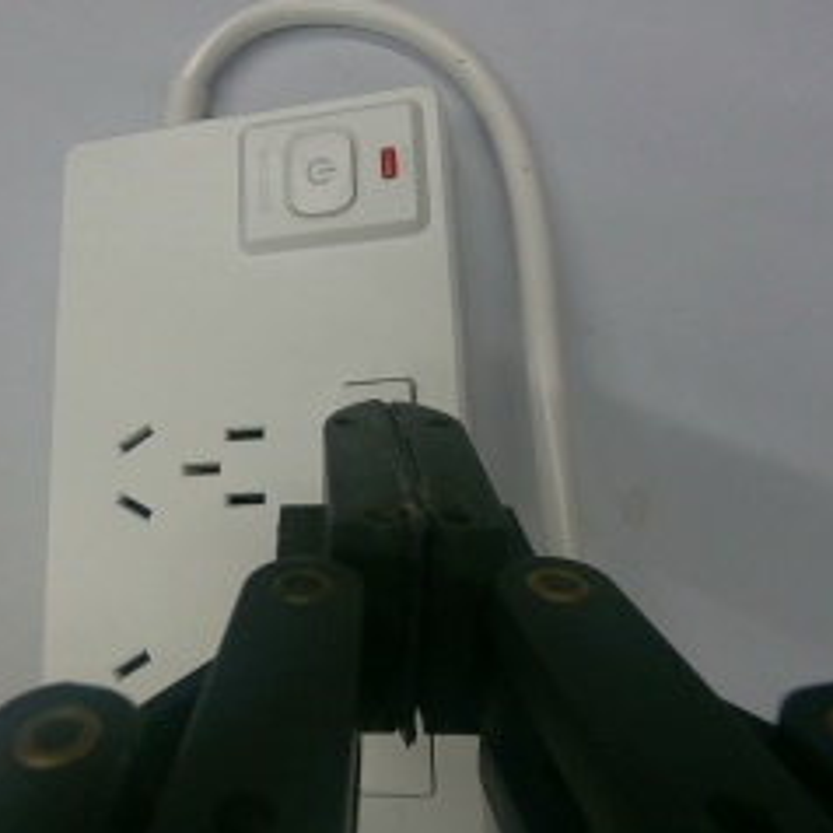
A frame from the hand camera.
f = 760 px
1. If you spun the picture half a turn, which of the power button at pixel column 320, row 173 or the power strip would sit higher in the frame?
The power strip.
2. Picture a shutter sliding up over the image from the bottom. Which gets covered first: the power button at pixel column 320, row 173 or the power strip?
The power strip.
